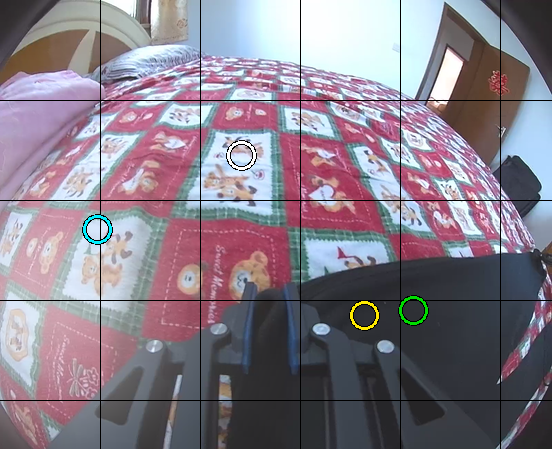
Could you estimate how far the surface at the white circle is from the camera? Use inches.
approximately 8.6 inches

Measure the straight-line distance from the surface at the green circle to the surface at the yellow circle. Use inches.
approximately 1.9 inches

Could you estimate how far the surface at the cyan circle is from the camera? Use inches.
approximately 5.3 inches

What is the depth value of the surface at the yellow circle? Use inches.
approximately 4.9 inches

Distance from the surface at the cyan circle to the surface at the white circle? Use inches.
approximately 6.4 inches

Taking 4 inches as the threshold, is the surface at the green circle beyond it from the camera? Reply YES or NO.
YES

